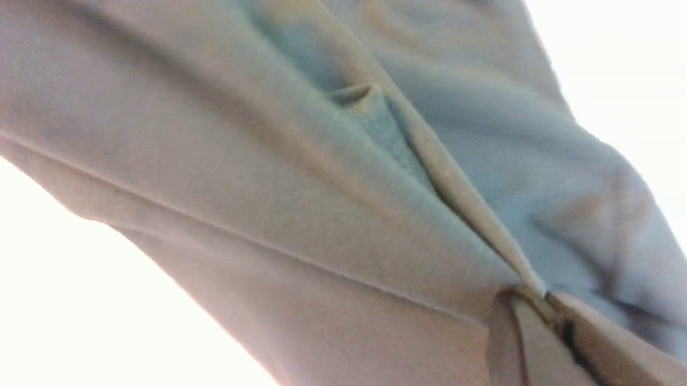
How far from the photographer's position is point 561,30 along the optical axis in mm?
260

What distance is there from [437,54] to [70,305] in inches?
8.70

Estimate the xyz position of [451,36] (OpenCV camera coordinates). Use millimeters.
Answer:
(49, -84, 247)

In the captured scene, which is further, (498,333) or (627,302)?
(627,302)

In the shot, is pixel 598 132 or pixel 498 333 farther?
pixel 598 132

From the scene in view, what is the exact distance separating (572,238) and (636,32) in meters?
0.118

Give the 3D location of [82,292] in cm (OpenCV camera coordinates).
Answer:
(-13.5, 4.5, 24.3)

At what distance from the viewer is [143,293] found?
0.245 meters

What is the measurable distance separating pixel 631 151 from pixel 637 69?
45mm

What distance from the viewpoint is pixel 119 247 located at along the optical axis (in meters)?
0.244

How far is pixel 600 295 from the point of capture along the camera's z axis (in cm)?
25.8

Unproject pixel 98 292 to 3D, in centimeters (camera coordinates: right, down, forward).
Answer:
(-12.7, 4.5, 24.4)

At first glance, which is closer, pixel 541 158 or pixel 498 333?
pixel 498 333

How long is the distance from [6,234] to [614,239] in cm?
30.6

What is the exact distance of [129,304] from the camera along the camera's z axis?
0.245 metres

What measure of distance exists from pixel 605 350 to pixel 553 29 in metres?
0.218

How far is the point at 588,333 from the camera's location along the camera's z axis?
0.091m

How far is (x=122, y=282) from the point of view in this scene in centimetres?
24.5

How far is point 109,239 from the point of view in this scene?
244 millimetres

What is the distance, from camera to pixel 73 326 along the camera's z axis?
0.797ft

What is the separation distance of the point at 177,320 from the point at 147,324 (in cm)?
1.5
